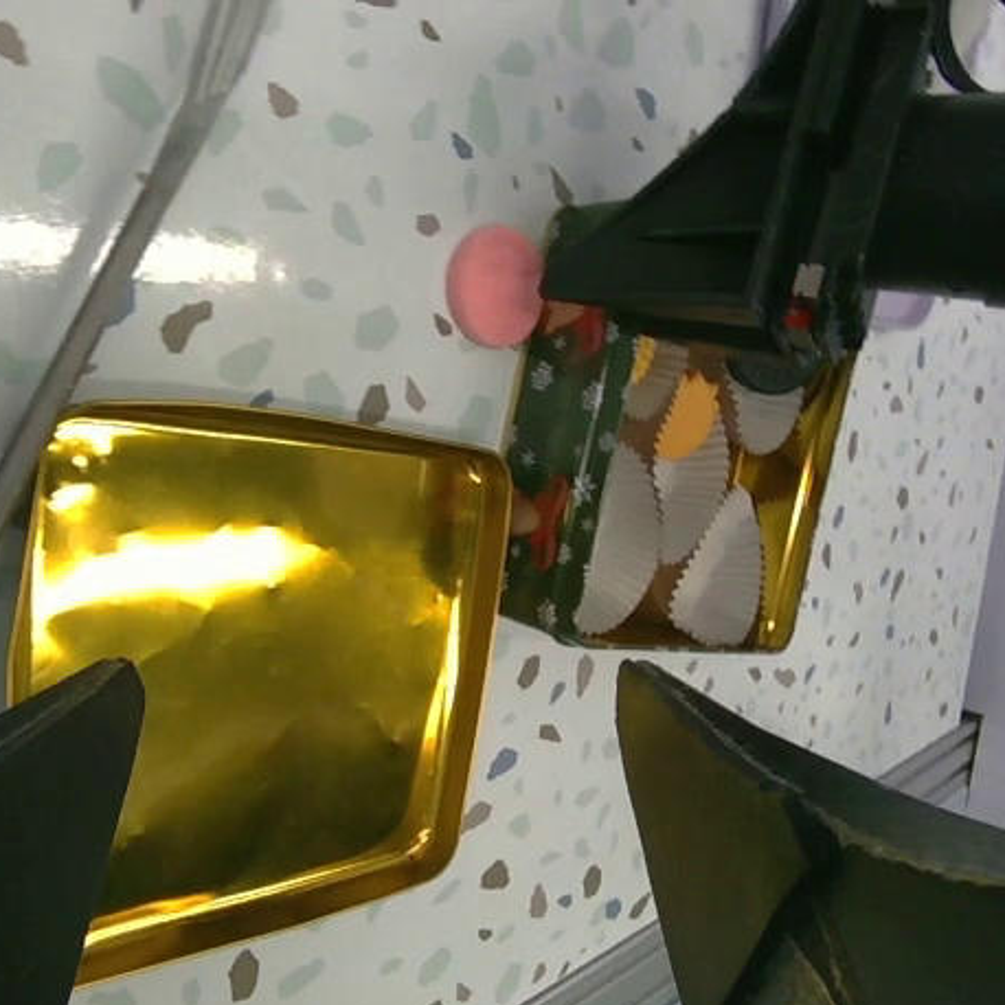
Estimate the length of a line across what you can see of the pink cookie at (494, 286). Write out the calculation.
True size ≈ 4.4 cm
Edges: (494, 224), (494, 345)
Size in pixels = 345 - 224 = 121 px
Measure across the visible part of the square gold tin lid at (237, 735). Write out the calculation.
True size ≈ 17.9 cm
Edges: (208, 946), (283, 416)
Size in pixels = sqrt((283 - 208)^2 + (946 - 416)^2) = 535 px
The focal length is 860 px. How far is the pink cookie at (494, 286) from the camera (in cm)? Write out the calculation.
Distance = focal length * true size / size in pixels = 860 * 4.4 / 121 = 31.3 cm
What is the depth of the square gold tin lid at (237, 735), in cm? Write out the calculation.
Distance = focal length * true size / size in pixels = 860 * 17.9 / 535 = 28.8 cm
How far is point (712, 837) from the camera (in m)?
0.101
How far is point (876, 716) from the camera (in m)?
0.649
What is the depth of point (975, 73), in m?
0.554
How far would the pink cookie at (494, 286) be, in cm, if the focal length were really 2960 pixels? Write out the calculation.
Distance = focal length * true size / size in pixels = 2960 * 4.4 / 121 = 107.6 cm
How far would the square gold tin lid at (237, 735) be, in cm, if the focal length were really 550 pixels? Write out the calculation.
Distance = focal length * true size / size in pixels = 550 * 17.9 / 535 = 18.4 cm
